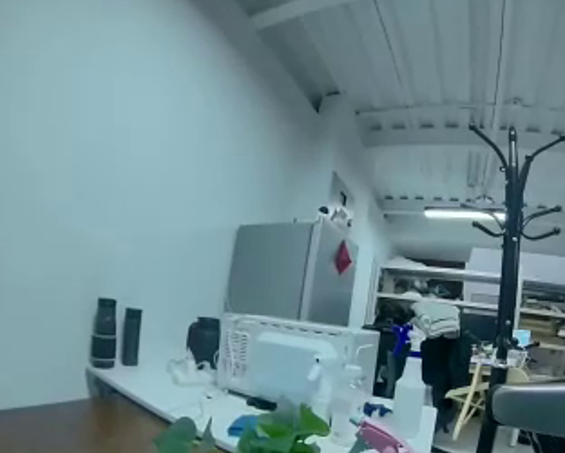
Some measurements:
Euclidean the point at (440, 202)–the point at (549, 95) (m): 2.10
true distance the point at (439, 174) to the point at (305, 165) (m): 1.78
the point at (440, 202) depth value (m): 3.40
